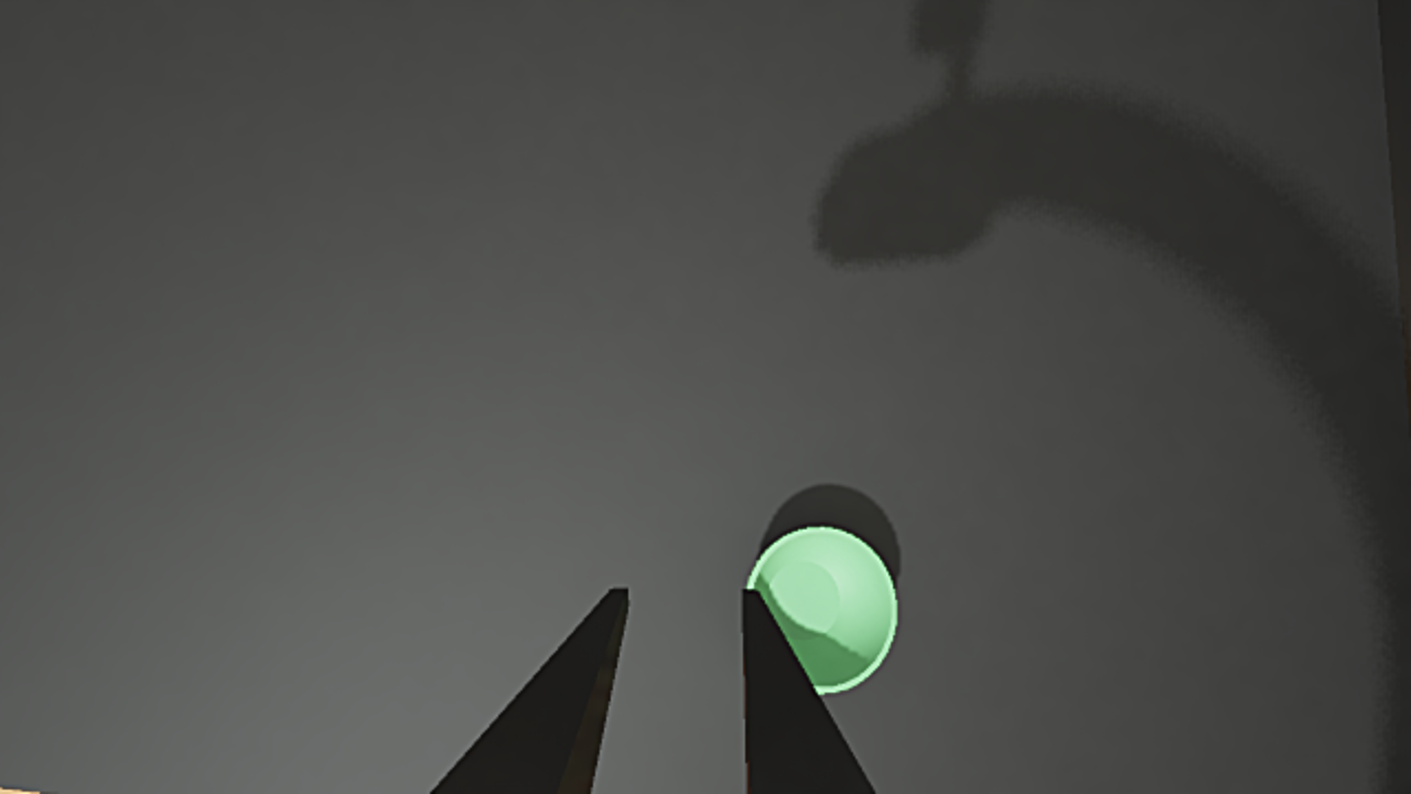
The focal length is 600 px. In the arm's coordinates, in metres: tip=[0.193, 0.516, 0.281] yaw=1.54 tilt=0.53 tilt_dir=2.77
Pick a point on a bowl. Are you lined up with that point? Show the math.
Bowl: at (830, 603)
Spot straight below the gripper: (636, 544)
Error right in the image ≈ 0.121 m
Error up in the image ≈ -0.036 m
Image right, in the arm's axes = (cos(yaw), sin(yaw)) = (cos(1.54), sin(1.54)) = (0.031, 1.000)
Image up, in the arm's axes = (-sin(yaw), cos(yaw)) = (-1.000, 0.031)
Move = error right × image right + error up × image up = 0.121 × (0.031, 1.000) + (-0.036) × (-1.000, 0.031) = (0.040, 0.120) m
New position = tip + move = (0.193, 0.516) + (0.040, 0.120) = (0.233, 0.636) m
Length of the move = √(0.040² + 0.120²) = 0.126 m
Lined up (within 0.02 m)? 0.126 ≥ 0.02, so no
